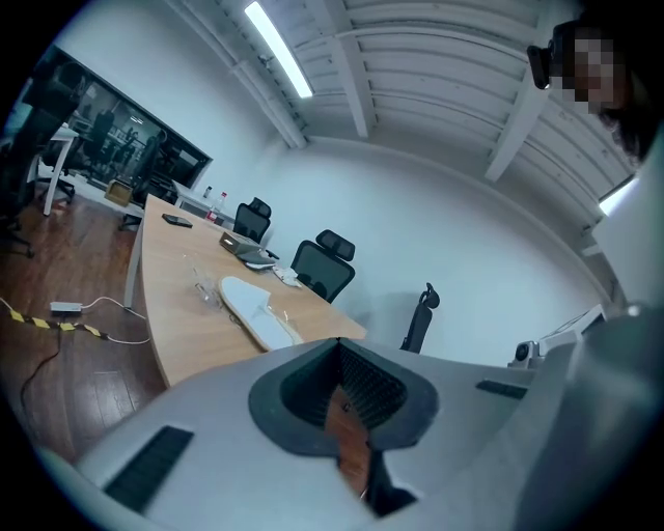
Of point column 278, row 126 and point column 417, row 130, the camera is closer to point column 417, row 130.
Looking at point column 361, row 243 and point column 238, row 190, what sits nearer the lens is point column 361, row 243.
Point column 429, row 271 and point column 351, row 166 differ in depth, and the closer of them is point column 429, row 271.
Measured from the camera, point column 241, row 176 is 8 feet away.
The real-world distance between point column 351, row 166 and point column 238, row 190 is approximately 7 feet.
